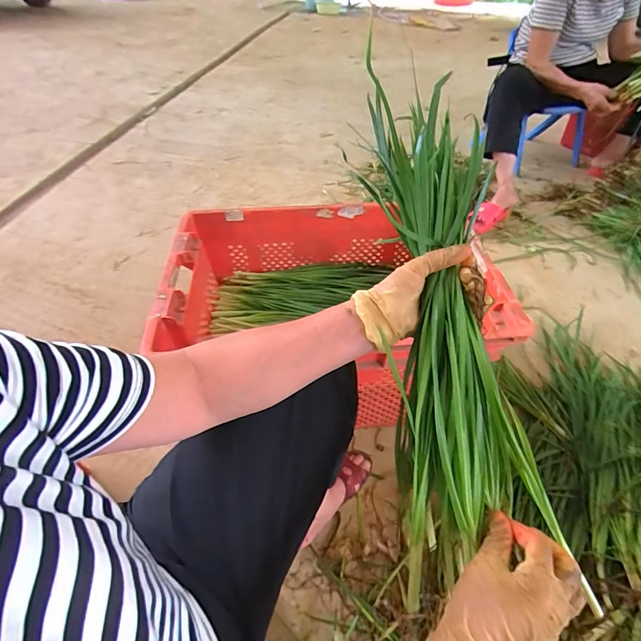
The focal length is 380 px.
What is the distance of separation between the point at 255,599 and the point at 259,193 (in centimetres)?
138.1

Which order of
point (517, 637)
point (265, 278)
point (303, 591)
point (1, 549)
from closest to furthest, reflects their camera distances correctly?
point (1, 549), point (517, 637), point (303, 591), point (265, 278)

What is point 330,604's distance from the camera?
60.3 centimetres

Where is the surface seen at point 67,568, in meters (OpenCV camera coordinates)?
(-0.132, 0.130, 0.197)

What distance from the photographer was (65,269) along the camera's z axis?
117.3cm

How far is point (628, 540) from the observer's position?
53.6cm

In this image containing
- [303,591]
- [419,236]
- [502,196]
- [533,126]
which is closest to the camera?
[419,236]

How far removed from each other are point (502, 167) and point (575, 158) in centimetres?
62.4

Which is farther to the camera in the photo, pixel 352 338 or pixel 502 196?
pixel 502 196

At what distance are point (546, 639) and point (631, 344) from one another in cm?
94.0

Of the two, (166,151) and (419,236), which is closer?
(419,236)

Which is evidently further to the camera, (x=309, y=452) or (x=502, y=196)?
(x=502, y=196)

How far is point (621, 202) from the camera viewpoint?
1250 millimetres

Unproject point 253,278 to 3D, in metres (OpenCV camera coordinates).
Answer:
(-0.162, -0.101, 0.906)

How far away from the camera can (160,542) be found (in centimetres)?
36.5

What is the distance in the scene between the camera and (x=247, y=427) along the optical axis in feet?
1.284

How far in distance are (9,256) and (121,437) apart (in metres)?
1.303

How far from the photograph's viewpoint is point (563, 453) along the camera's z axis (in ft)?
2.358

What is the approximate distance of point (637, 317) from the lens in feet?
3.357

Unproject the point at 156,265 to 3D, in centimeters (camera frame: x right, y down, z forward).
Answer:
(-51.7, -17.2, 118.5)

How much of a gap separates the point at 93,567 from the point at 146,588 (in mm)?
44

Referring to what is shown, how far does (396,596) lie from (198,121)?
2260 mm

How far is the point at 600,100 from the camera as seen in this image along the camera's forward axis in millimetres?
1248
